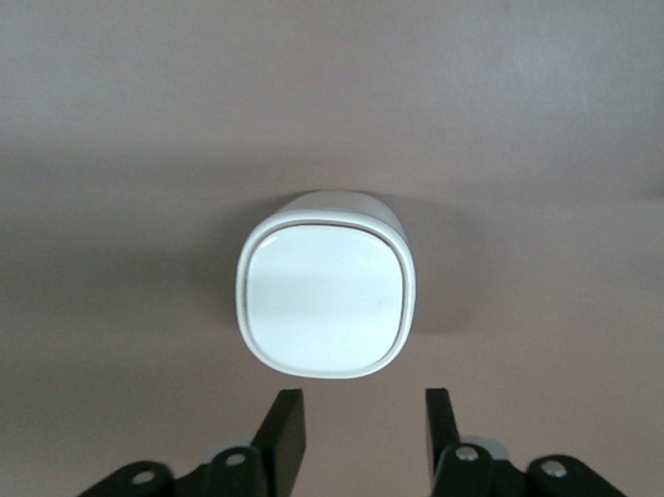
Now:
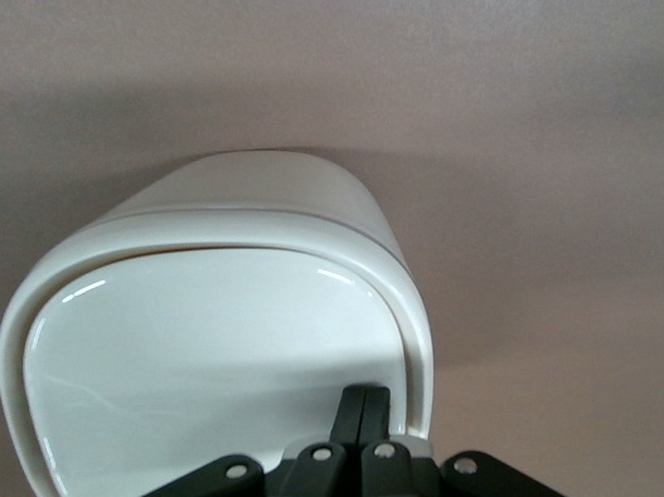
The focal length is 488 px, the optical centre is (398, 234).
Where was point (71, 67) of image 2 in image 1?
[256, 140]
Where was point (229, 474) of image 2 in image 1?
on the gripper
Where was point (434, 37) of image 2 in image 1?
[439, 136]
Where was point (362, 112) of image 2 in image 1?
[399, 172]
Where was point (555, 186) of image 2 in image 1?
[506, 221]
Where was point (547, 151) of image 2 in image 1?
[501, 201]
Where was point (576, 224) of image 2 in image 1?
[519, 245]
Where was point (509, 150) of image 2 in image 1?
[479, 198]
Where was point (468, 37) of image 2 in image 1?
[457, 137]
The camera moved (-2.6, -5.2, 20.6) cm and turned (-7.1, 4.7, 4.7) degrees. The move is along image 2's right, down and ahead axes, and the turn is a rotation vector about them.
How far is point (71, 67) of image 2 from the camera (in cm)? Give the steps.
Match in image 1: (256, 140)
Lens distortion: small
Corrected for the turn = (256, 140) rotated by (7.1, -4.7, -4.7) degrees = (196, 86)
Disparity in x = 196 − 71 = 125 px
Pixels from centre = 196 − 398 = -202 px
Depth = (focal length × move right − pixels from centre × move ahead) / disparity = (488 × (-2.6) − (-202) × 20.6) / 125 = (-1268.8 − (-4161.2)) / 125 = 2892.4 / 125 = 23.1 cm
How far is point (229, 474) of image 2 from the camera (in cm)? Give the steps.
Match in image 1: it moves with the camera, so can't triangulate
Depth ≈ 10.1 cm
